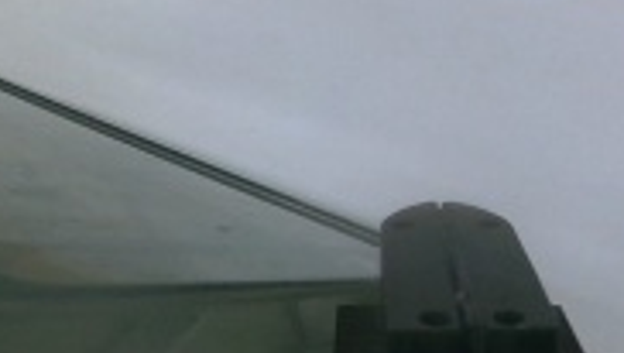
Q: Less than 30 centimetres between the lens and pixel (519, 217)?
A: Yes
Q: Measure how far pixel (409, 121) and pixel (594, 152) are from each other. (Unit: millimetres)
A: Around 61 millimetres.
